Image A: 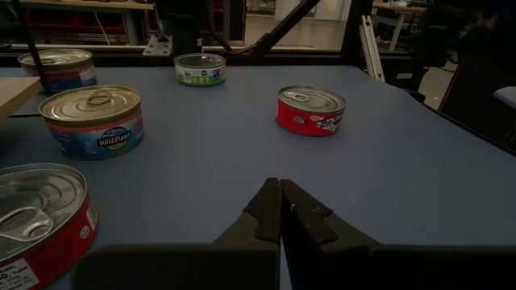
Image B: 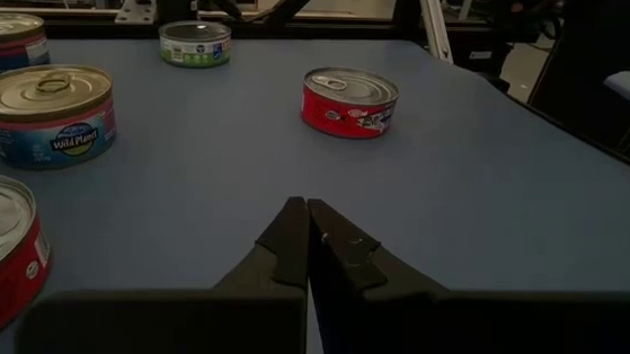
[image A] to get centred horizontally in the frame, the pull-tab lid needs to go right.
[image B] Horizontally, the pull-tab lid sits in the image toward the left.
